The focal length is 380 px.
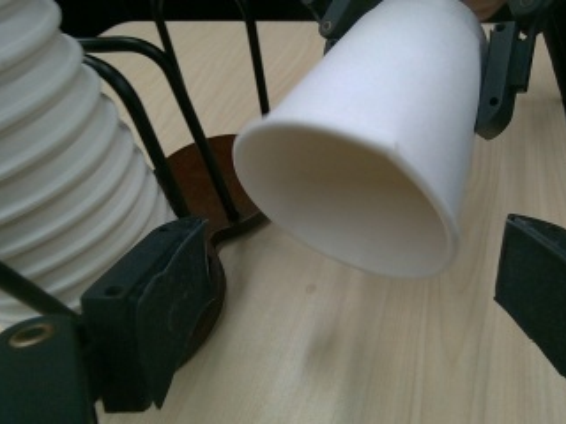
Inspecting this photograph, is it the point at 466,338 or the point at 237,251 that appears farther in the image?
the point at 237,251

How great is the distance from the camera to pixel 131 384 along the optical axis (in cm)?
7.0

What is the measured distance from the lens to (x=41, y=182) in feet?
0.404

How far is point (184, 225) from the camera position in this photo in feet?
0.309

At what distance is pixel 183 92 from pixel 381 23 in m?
0.099

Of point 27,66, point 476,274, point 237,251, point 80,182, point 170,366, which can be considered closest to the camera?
point 170,366

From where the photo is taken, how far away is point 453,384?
168 mm

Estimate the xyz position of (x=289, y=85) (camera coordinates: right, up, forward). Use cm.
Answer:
(0.7, 12.8, 38.7)

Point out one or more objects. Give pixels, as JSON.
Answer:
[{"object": "cup", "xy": [374, 149]}]

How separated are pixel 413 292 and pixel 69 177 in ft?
0.552

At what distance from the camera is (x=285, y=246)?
24.1cm

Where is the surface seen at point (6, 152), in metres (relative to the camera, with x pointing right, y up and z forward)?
(-0.077, 0.017, 0.113)

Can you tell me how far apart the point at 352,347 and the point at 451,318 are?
5.3 cm

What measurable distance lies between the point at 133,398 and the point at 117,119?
0.113m

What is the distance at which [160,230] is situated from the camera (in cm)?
9.3

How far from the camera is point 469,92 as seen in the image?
12.4 centimetres

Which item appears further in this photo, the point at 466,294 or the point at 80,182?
the point at 466,294

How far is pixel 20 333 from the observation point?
0.066 m
